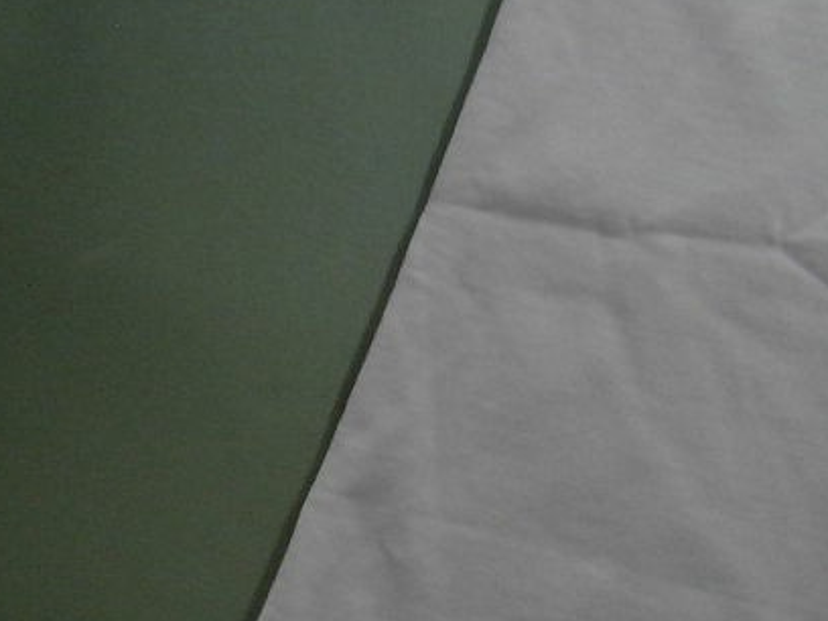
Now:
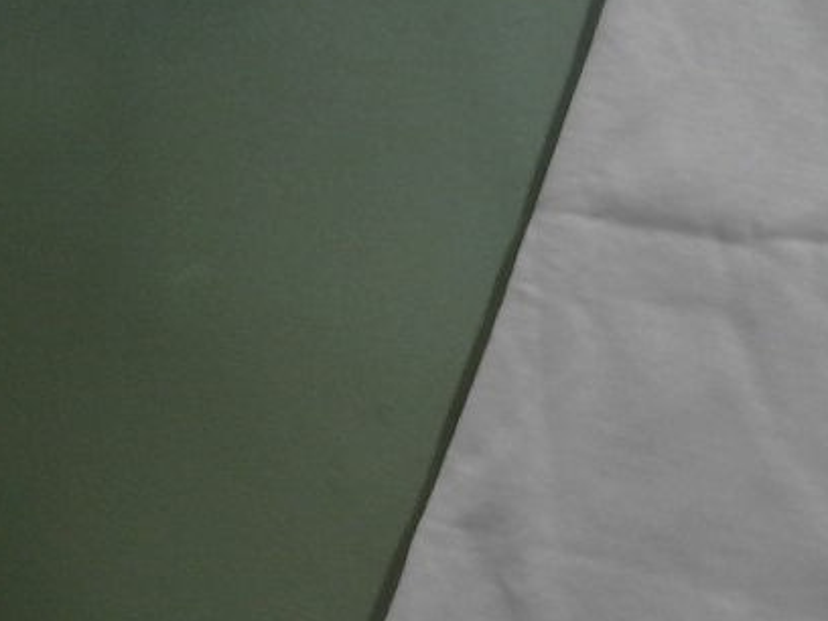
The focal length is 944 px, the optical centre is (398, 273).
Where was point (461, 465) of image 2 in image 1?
[351, 439]
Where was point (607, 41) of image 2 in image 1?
[502, 42]
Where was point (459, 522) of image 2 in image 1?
[346, 492]
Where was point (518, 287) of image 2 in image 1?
[408, 274]
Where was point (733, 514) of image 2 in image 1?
[602, 488]
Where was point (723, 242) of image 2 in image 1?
[603, 235]
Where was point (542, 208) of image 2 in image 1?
[435, 199]
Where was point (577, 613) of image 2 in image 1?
[454, 578]
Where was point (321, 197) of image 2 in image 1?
[226, 183]
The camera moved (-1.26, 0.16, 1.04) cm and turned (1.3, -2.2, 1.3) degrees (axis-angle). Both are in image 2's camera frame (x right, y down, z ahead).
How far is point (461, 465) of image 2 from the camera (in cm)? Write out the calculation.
In image 1: (351, 439)
Lens distortion: small
Without the rotation = (351, 439) rotated by (-1.3, 2.2, -1.3) degrees = (391, 462)
Disparity in x = 391 − 461 = -70 px
Pixels from centre = 391 − 398 = -7 px
Depth = (focal length × move right − pixels from centre × move ahead) ÷ disparity = (944 × (-1.26) − (-7) × 1.04) ÷ (-70) = (-1189.44 − (-7.28)) ÷ (-70) = -1182.16 ÷ (-70) = 16.9 cm
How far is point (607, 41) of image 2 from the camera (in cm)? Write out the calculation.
In image 1: (502, 42)
Lens distortion: small
Without the rotation = (502, 42) rotated by (-1.3, 2.2, -1.3) degrees = (533, 61)
Disparity in x = 533 − 607 = -74 px
Pixels from centre = 533 − 398 = 135 px
Depth = (focal length × move right − pixels from centre × move ahead) ÷ disparity = (944 × (-1.26) − 135 × 1.04) ÷ (-74) = (-1189.44 − 140.4) ÷ (-74) = -1329.84 ÷ (-74) = 18.0 cm
